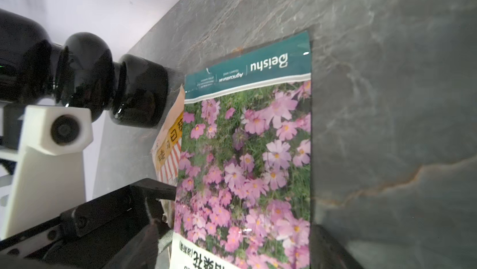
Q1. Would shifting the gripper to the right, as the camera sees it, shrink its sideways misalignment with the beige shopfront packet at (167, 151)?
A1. No.

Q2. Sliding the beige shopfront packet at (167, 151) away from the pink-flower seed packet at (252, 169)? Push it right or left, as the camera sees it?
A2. Left.

